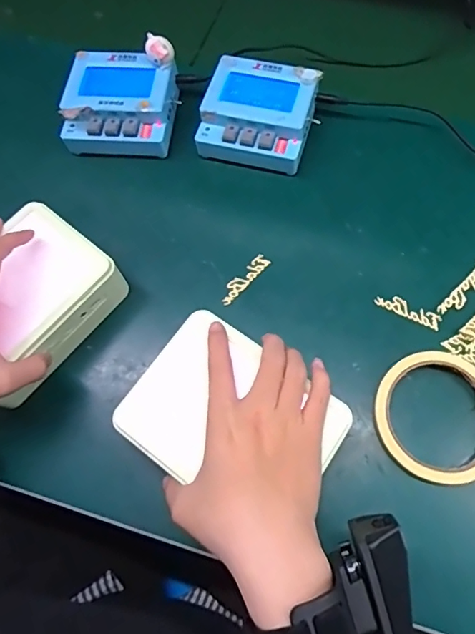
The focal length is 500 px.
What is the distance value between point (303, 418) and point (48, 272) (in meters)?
0.232

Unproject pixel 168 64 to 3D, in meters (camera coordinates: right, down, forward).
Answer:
(-0.068, -0.248, 0.467)

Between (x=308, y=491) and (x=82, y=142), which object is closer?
(x=308, y=491)

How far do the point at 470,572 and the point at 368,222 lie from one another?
281 mm

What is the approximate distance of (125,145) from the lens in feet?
1.583

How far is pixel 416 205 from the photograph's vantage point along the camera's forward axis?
1.473 ft

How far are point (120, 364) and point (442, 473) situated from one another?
0.873 ft

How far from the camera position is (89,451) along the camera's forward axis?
41.5 centimetres

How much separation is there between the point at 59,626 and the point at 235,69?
44.9cm

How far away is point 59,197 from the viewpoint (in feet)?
1.600

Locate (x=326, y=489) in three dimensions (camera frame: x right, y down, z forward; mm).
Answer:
(66, 124, 381)

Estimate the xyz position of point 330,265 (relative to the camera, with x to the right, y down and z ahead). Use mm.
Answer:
(84, -47, 438)

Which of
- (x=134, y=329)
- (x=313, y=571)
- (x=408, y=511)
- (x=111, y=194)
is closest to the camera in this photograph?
(x=313, y=571)

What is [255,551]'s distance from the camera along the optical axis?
0.943 ft

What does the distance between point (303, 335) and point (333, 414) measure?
0.092m

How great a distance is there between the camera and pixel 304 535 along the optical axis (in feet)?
0.976

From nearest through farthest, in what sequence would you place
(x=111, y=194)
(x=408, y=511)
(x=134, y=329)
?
(x=408, y=511) < (x=134, y=329) < (x=111, y=194)

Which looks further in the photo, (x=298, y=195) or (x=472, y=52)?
(x=472, y=52)

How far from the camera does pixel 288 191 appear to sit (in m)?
0.465

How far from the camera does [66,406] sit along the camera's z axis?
0.427 m

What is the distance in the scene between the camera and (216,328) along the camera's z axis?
36.6cm

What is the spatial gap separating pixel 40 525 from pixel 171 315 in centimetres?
30.7

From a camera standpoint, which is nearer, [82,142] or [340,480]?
[340,480]
